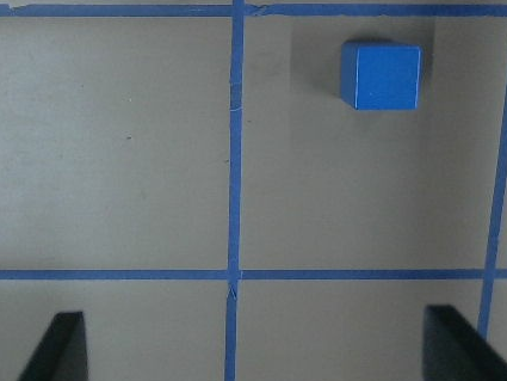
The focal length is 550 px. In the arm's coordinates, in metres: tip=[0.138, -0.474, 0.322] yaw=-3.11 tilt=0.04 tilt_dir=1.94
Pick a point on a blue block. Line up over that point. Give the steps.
Blue block: at (378, 69)
Spot straight below the gripper: (222, 136)
Gap right in the image ≈ 0.120 m
Gap up in the image ≈ 0.057 m
Image right, in the arm's axes = (cos(yaw), sin(yaw)) = (cos(-3.11), sin(-3.11)) = (-1.000, -0.032)
Image up, in the arm's axes = (-sin(yaw), cos(yaw)) = (0.032, -1.000)
Move = gap right * image right + gap up * image up = 0.120 * (-1.000, -0.032) + 0.057 * (0.032, -1.000) = (-0.118, -0.061) m
New position = tip + move = (0.138, -0.474) + (-0.118, -0.061) = (0.020, -0.535) m
Distance to move = sqrt((-0.118)^2 + (-0.061)^2) = 0.133 m
Already lined up (within 0.02 m)? 0.133 >= 0.02, so no
